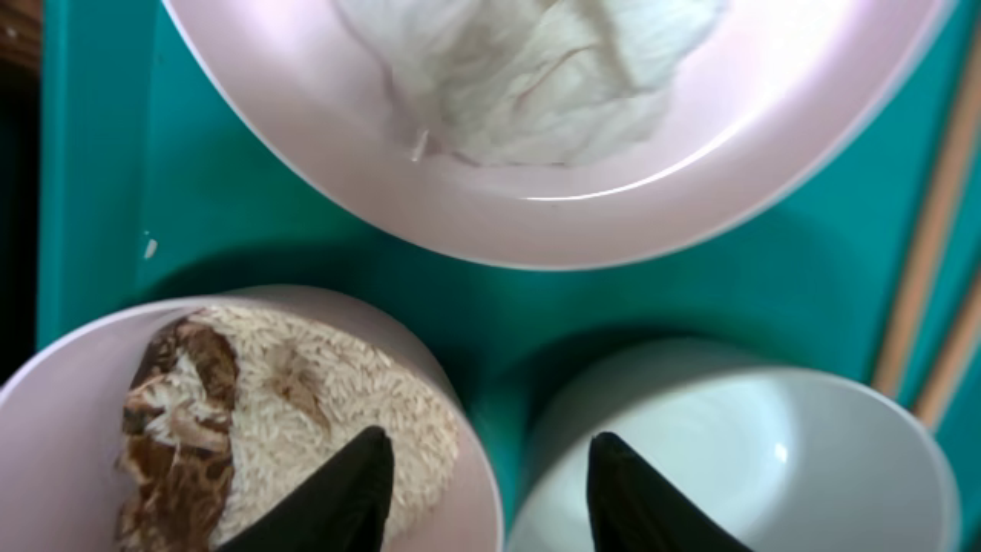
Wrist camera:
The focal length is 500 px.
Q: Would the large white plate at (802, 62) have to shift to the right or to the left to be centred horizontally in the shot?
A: left
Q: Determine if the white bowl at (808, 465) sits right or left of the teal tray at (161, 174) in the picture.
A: right
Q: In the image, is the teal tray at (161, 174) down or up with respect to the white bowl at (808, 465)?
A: up
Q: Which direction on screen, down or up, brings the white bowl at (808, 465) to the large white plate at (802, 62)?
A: up
